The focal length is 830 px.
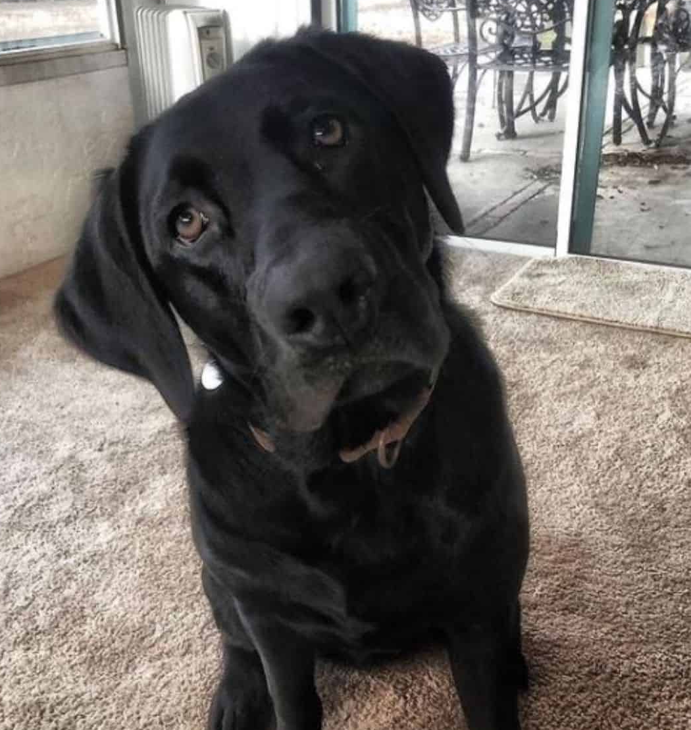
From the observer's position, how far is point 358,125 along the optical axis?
824mm

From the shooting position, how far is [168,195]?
2.61 feet

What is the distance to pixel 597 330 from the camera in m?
2.18

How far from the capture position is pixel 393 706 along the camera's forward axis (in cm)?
116

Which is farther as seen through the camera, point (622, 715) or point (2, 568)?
point (2, 568)

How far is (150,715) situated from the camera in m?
1.17

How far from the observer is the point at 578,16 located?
8.07ft

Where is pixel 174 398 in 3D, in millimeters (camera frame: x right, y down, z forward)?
(-181, 36, 883)

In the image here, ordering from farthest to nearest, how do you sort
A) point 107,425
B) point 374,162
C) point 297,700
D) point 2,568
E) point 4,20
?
point 4,20 → point 107,425 → point 2,568 → point 297,700 → point 374,162

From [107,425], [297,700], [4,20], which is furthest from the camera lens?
[4,20]

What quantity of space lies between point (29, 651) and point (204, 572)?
0.37 m

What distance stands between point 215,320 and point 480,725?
1.88ft

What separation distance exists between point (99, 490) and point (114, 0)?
196cm

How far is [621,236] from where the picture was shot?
272cm

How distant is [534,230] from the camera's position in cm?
287

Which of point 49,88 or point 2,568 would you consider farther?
point 49,88

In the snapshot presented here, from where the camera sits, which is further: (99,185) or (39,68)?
(39,68)

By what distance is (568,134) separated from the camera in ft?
8.59

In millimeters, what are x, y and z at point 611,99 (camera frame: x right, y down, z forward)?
(837, -834, 2623)

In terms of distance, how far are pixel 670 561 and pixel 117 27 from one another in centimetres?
250

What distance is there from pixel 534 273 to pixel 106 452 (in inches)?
55.8

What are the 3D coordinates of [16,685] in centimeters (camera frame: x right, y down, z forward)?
(-49, 47, 123)

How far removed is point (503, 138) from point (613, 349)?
1152 millimetres
